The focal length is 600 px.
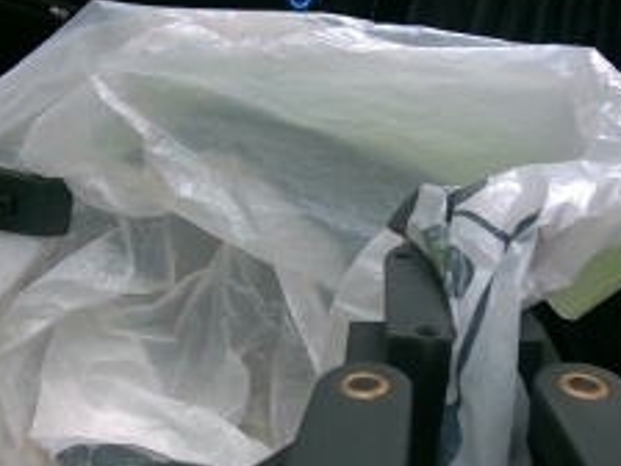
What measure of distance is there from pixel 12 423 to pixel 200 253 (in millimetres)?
89

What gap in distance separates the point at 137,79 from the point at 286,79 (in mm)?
58

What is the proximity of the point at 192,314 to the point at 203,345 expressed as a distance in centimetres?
1.2

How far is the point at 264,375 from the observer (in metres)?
0.22

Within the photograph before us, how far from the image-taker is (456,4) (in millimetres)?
2403

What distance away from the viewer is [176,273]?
9.29 inches

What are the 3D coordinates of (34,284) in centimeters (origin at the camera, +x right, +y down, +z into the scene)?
(-10.3, 2.0, 24.0)

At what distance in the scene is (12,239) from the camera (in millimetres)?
245

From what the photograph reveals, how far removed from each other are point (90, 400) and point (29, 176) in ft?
0.29

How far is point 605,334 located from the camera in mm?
2042

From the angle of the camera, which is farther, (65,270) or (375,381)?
(65,270)

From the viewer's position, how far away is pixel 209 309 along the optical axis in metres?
0.23

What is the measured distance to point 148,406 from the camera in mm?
224

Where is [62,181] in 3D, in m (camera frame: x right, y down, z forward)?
(-0.094, -0.019, 0.244)

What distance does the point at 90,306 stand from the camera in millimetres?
238
